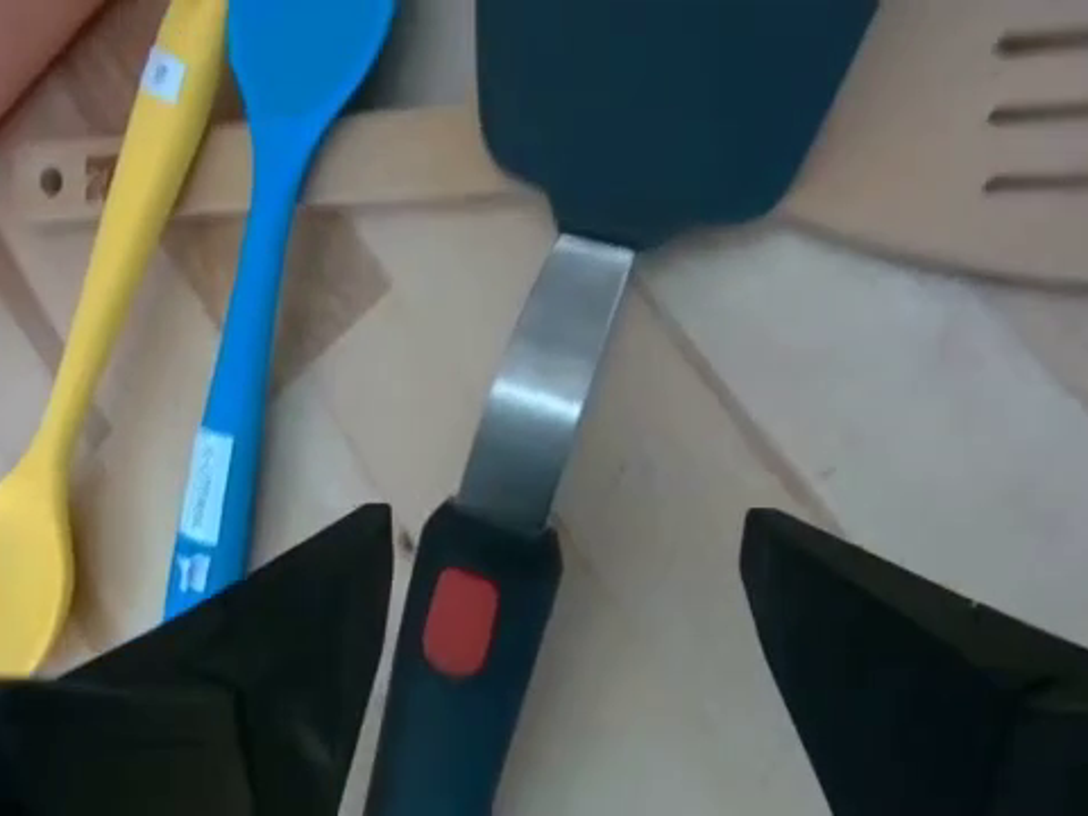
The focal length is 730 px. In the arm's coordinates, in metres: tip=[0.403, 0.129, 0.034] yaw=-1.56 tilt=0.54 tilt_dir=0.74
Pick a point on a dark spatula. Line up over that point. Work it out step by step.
Dark spatula: at (556, 341)
Going straight down, the gripper lands at: (633, 507)
Offset right in the picture ≈ -0.010 m
Offset up in the picture ≈ 0.032 m
Picture right, in the arm's axes = (cos(yaw), sin(yaw)) = (cos(-1.56), sin(-1.56)) = (0.011, -1.000)
Picture up, in the arm's axes = (-sin(yaw), cos(yaw)) = (1.000, 0.011)
Move = offset right × picture right + offset up × picture up = -0.010 × (0.011, -1.000) + 0.032 × (1.000, 0.011) = (0.032, 0.010) m
New position = tip + move = (0.403, 0.129) + (0.032, 0.010) = (0.435, 0.139) m
Length of the move = √(0.032² + 0.010²) = 0.034 m
Already lined up (within 0.02 m)? 0.034 ≥ 0.02, so no
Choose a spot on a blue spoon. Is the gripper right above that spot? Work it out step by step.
Blue spoon: at (266, 270)
Going straight down, the gripper lands at: (633, 507)
Offset right in the picture ≈ -0.082 m
Offset up in the picture ≈ 0.053 m
Picture right, in the arm's axes = (cos(yaw), sin(yaw)) = (cos(-1.56), sin(-1.56)) = (0.011, -1.000)
Picture up, in the arm's axes = (-sin(yaw), cos(yaw)) = (1.000, 0.011)
Move = offset right × picture right + offset up × picture up = -0.082 × (0.011, -1.000) + 0.053 × (1.000, 0.011) = (0.052, 0.083) m
New position = tip + move = (0.403, 0.129) + (0.052, 0.083) = (0.455, 0.212) m
Length of the move = √(0.052² + 0.083²) = 0.098 m
Lined up (within 0.02 m)? 0.098 ≥ 0.02, so no
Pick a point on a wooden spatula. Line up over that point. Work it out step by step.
Wooden spatula: at (1046, 157)
Going straight down, the gripper lands at: (633, 507)
Offset right in the picture ≈ 0.072 m
Offset up in the picture ≈ 0.062 m
Picture right, in the arm's axes = (cos(yaw), sin(yaw)) = (cos(-1.56), sin(-1.56)) = (0.011, -1.000)
Picture up, in the arm's axes = (-sin(yaw), cos(yaw)) = (1.000, 0.011)
Move = offset right × picture right + offset up × picture up = 0.072 × (0.011, -1.000) + 0.062 × (1.000, 0.011) = (0.063, -0.071) m
New position = tip + move = (0.403, 0.129) + (0.063, -0.071) = (0.466, 0.058) m
Length of the move = √(0.063² + (-0.071)²) = 0.095 m
Already lined up (within 0.02 m)? 0.095 ≥ 0.02, so no
